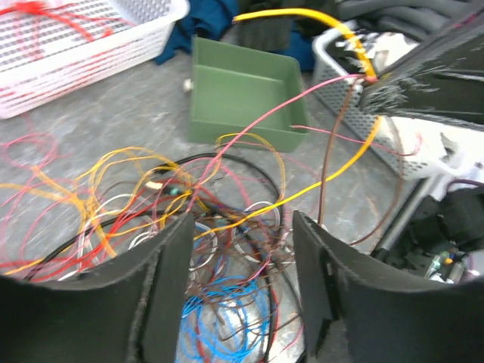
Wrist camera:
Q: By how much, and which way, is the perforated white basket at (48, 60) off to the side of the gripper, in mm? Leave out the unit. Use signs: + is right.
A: -236
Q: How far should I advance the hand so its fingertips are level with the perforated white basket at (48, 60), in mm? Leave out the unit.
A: 257
